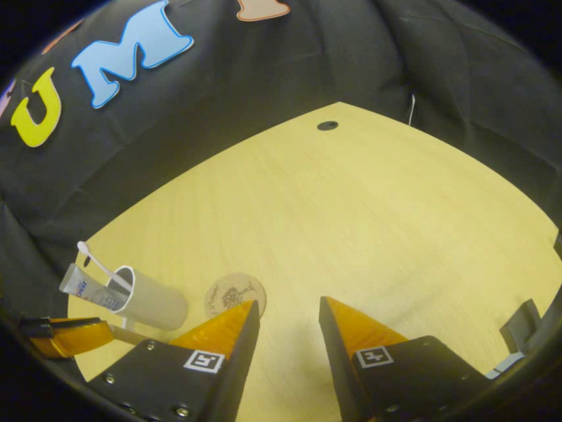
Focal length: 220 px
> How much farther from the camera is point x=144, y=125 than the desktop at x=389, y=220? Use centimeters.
20.8 centimetres
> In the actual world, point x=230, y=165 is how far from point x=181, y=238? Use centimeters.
24.3 centimetres
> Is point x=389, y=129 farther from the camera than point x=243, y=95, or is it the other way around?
point x=243, y=95
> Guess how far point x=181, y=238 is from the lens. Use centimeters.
38.5 centimetres
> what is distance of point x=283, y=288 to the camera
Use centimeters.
24.0 centimetres
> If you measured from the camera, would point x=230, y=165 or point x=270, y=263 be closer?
point x=270, y=263
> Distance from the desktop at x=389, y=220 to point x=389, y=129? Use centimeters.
28.2 centimetres
